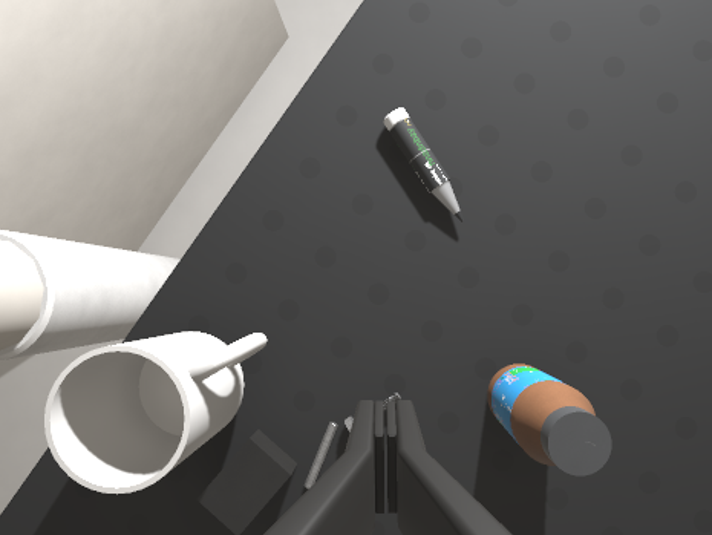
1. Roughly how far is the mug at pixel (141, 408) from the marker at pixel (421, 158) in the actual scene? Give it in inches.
10.1 in
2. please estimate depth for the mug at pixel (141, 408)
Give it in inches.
15.3 in
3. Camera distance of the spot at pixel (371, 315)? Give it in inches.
15.3 in
